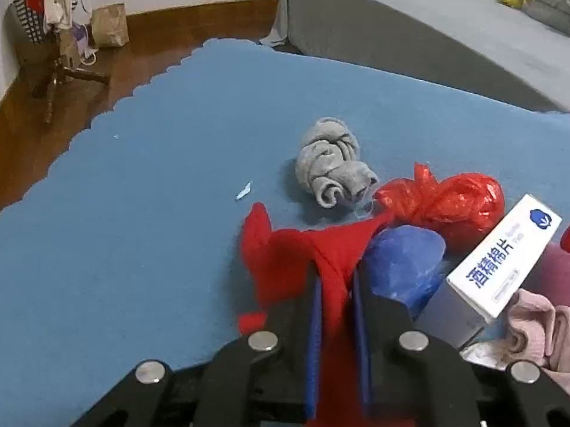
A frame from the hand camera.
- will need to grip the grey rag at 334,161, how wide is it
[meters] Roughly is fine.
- It measures about 0.05 meters.
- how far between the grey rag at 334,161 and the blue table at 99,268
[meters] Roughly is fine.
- Just about 0.17 meters.
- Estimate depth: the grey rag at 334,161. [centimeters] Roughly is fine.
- About 24 centimeters from the camera.
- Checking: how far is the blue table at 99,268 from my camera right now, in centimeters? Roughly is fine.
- Somewhere near 19 centimeters.
